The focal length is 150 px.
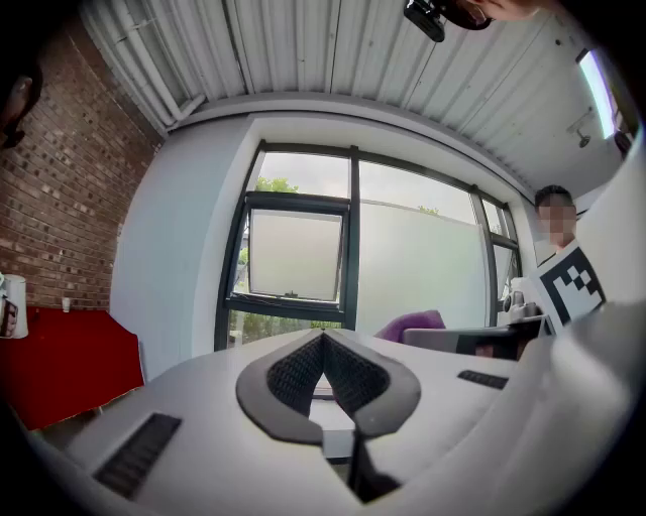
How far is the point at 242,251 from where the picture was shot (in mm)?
1207

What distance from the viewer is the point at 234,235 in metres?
1.04

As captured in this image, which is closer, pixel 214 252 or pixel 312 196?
pixel 214 252

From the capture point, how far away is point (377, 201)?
4.211 ft

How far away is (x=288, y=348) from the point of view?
0.255 ft

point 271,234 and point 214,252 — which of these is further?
point 271,234

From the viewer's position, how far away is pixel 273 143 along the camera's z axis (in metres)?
1.32

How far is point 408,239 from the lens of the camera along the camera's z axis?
1229 millimetres

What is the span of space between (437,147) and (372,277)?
4.686 ft

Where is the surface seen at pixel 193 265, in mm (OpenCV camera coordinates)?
(-739, 54, 730)

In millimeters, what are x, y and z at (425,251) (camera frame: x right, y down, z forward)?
(938, -44, 1218)

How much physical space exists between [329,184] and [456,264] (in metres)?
1.46

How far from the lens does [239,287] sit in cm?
114.1

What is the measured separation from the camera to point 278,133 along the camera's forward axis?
1195 millimetres

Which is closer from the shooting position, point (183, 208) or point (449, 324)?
point (183, 208)

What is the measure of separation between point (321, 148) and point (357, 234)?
0.99 m

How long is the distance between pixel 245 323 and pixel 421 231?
171.3cm

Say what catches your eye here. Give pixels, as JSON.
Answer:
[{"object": "window glass", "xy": [296, 252]}]
